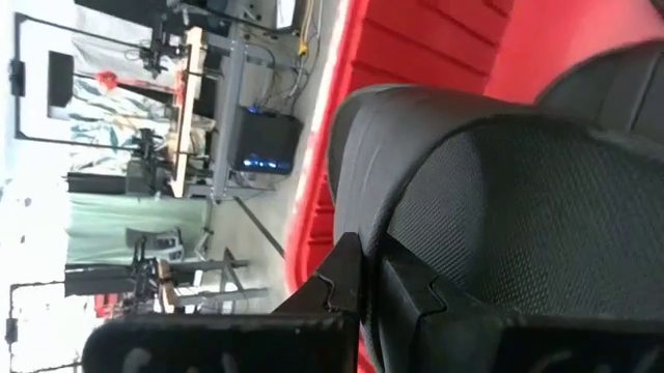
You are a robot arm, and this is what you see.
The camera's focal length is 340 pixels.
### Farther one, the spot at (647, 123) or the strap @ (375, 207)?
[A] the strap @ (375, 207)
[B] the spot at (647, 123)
B

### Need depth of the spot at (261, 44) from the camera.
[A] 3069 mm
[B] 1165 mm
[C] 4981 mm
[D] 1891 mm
A

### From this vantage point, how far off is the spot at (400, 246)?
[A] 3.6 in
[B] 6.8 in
A

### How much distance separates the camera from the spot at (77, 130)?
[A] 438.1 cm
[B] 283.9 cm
B

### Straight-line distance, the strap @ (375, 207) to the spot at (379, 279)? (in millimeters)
19 mm

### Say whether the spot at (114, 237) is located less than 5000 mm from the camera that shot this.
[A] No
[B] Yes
B

